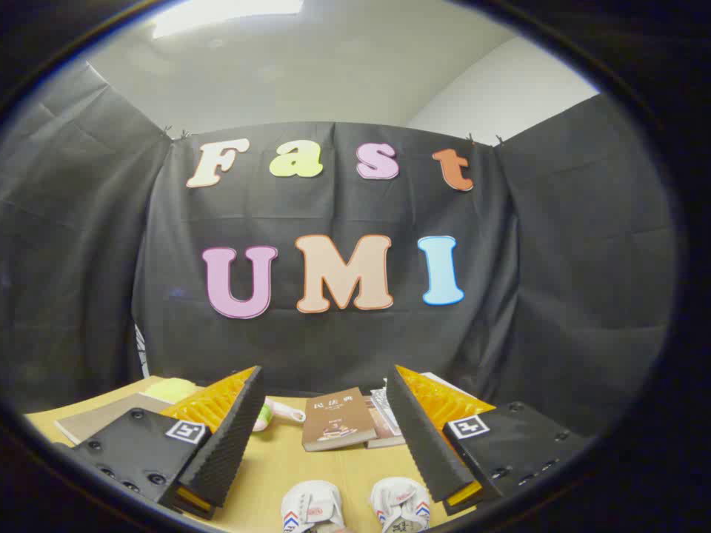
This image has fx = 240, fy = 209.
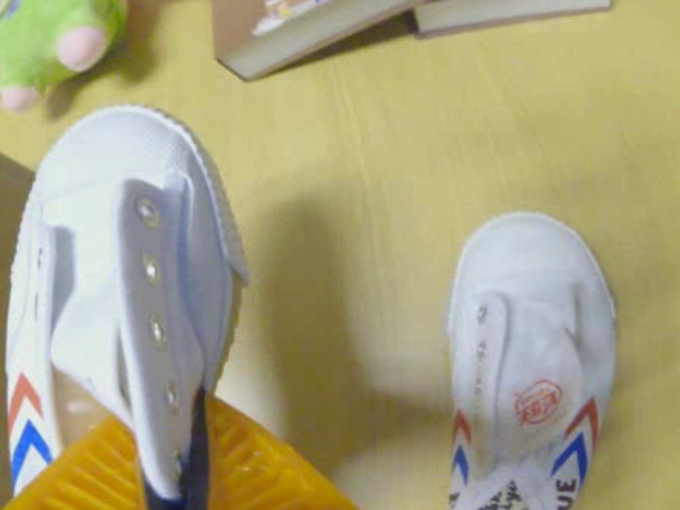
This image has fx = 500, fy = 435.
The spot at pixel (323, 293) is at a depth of 30 centimetres.
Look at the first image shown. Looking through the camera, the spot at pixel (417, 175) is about 105 centimetres away.
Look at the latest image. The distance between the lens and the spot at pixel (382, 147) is 32 centimetres.
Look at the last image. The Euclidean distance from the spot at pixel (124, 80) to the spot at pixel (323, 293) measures 27 centimetres.
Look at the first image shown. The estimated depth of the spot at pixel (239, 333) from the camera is 80 centimetres.
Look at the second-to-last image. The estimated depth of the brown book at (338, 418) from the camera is 47 centimetres.
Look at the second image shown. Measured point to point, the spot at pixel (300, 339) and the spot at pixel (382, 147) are 14 centimetres apart.
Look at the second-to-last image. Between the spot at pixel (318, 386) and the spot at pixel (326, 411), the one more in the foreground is the spot at pixel (326, 411).
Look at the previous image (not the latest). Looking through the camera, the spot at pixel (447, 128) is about 159 centimetres away.
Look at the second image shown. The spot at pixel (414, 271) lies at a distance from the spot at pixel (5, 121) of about 42 centimetres.
